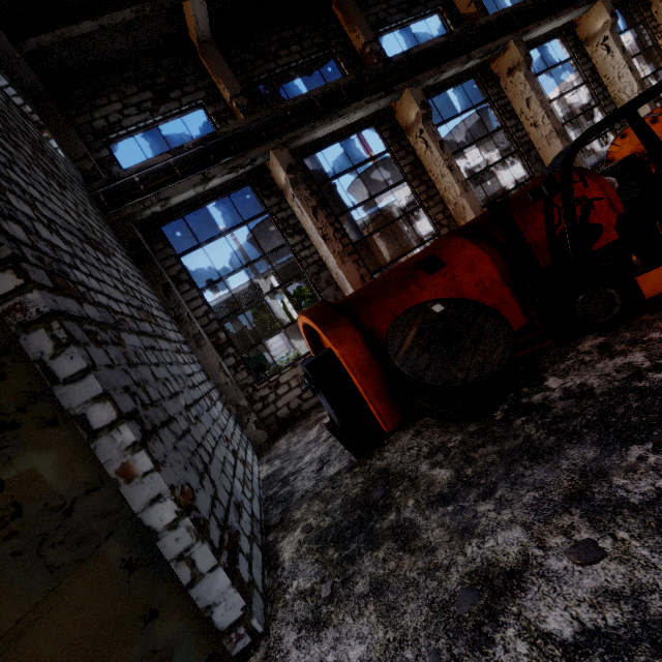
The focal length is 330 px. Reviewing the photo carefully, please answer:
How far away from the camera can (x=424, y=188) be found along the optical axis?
10688 millimetres

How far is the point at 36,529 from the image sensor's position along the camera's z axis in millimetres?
2117

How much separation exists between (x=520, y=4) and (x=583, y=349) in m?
13.2

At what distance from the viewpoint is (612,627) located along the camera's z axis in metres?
1.65

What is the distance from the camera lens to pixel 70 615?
205 centimetres

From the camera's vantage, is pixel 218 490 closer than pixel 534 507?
No

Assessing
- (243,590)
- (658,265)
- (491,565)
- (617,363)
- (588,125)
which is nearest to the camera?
(491,565)

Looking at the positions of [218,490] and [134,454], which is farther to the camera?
[218,490]

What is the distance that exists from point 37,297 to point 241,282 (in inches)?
959

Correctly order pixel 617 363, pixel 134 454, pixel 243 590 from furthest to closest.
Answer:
pixel 617 363
pixel 243 590
pixel 134 454

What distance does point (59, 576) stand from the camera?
2094 mm

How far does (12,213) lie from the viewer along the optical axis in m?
3.06

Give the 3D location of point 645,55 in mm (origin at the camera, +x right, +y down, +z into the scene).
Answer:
(14682, -12850, 15430)

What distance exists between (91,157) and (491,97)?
12.7 meters

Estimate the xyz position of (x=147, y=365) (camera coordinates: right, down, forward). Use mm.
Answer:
(-2277, 430, 4105)

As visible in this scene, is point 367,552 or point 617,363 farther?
point 617,363

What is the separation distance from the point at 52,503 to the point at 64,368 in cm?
98

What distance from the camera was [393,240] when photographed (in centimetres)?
3453

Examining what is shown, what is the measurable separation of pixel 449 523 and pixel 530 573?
86 centimetres

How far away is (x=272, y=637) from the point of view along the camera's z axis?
2.84 meters

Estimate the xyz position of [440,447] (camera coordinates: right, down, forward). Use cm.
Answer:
(135, 144, 409)

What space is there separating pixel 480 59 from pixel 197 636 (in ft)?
49.4

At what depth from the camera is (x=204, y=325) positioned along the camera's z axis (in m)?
8.86
